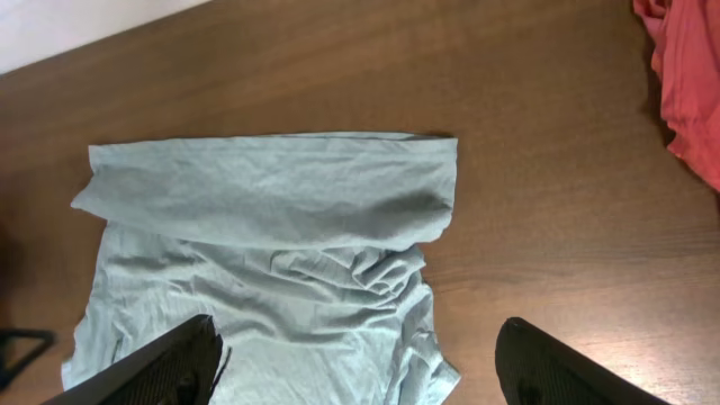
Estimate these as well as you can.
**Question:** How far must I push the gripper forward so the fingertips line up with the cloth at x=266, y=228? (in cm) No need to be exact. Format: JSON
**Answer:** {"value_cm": 33}

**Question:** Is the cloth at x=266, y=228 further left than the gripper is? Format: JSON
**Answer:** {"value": true}

